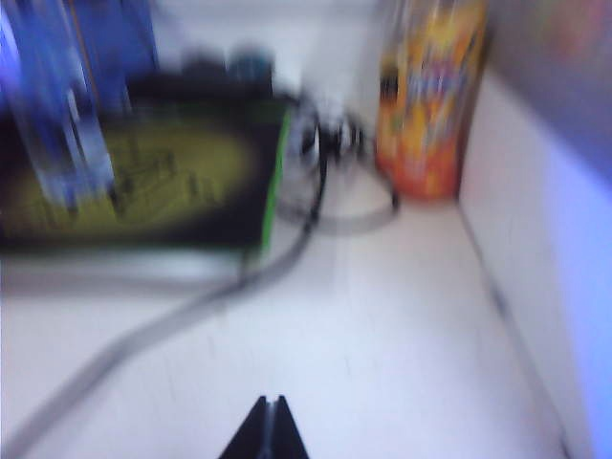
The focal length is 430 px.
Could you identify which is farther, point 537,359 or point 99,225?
point 99,225

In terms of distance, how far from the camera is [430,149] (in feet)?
1.378

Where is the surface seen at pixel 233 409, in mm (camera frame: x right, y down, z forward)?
(-47, 111, 267)

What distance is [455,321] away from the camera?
0.321 m

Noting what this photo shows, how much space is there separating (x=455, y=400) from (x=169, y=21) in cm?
62.6

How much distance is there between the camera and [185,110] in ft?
1.620

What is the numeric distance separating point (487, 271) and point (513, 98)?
139 millimetres

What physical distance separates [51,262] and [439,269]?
0.293 metres

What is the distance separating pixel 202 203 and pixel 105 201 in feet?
0.260

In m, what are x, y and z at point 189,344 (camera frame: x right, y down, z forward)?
(-0.087, 0.083, 0.311)

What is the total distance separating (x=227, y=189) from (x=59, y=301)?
0.528ft

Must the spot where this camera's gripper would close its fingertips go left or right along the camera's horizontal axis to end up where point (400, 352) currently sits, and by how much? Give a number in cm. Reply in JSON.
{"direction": "right", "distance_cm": 7.0}

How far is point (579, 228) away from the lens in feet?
0.765

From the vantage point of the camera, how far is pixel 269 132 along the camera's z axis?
440 millimetres

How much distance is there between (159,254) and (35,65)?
155 mm

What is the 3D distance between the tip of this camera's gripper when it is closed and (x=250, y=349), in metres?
0.217

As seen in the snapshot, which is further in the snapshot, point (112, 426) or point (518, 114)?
point (518, 114)

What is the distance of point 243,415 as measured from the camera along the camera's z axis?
0.264 m

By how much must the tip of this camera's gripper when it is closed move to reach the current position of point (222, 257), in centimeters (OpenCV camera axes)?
(-5.0, -1.8, 19.0)

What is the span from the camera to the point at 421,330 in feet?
1.032

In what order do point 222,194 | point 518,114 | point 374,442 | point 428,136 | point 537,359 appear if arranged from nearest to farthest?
point 374,442 → point 537,359 → point 518,114 → point 222,194 → point 428,136

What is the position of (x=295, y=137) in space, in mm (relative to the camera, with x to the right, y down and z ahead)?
(-18, -105, 503)

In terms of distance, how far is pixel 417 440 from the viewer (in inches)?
9.76

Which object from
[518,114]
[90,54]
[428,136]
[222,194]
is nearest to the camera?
[518,114]

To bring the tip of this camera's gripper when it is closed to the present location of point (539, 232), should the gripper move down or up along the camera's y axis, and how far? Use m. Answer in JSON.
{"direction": "up", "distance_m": 0.034}

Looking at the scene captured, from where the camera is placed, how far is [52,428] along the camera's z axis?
0.260m

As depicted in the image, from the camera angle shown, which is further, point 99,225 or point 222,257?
point 99,225
